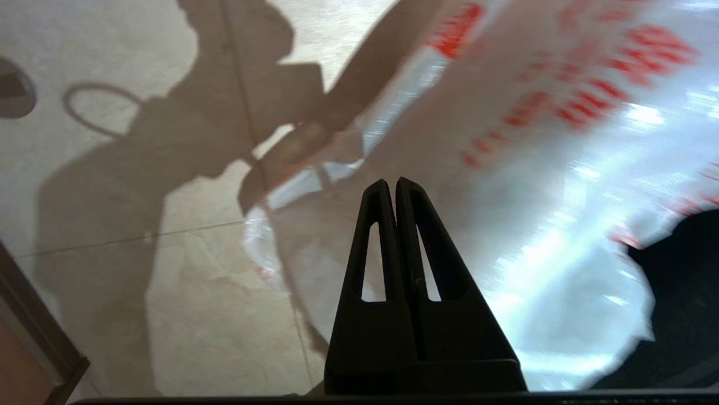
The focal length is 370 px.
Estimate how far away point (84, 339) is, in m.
0.495
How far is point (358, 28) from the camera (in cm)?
37.6
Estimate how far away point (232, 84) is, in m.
0.380
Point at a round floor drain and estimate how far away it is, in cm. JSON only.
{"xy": [23, 106], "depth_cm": 35.6}
